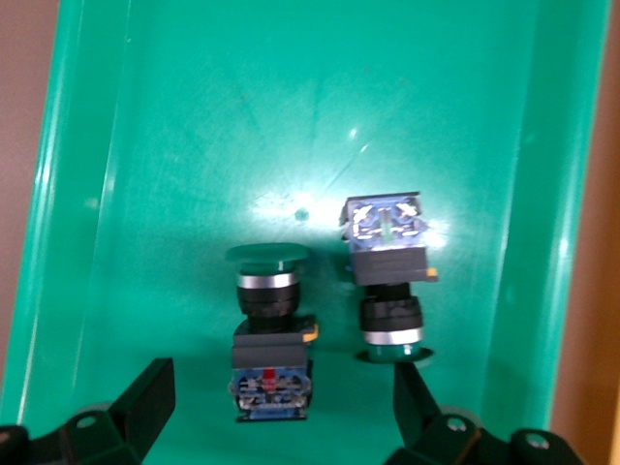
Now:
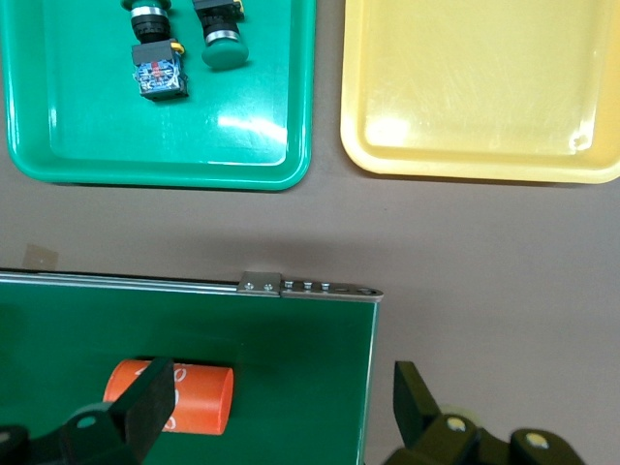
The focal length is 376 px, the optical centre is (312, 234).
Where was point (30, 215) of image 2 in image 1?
out of view
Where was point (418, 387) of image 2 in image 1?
on the gripper
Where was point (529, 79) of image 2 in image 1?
out of view
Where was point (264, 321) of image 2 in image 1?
out of view
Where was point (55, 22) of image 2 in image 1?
[110, 252]
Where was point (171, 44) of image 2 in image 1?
[304, 337]
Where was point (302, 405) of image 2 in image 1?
out of view
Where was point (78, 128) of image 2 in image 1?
hidden
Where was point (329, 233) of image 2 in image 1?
out of view
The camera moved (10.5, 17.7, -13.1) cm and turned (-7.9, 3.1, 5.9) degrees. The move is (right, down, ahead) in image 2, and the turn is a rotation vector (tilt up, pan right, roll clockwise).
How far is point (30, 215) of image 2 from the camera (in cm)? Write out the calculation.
In image 1: out of view, so can't triangulate
Depth by eye ≈ 34.2 cm
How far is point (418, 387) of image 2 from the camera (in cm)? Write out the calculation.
In image 1: it moves with the camera, so can't triangulate
Depth by eye ≈ 12.5 cm
